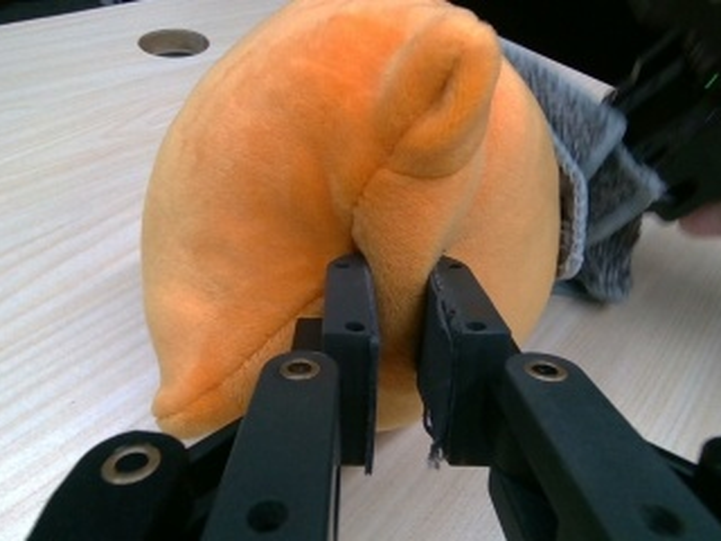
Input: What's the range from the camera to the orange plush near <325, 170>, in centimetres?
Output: approximately 9.5 cm
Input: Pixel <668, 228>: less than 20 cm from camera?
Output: no
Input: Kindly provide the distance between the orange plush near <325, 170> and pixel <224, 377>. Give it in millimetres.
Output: approximately 51 mm
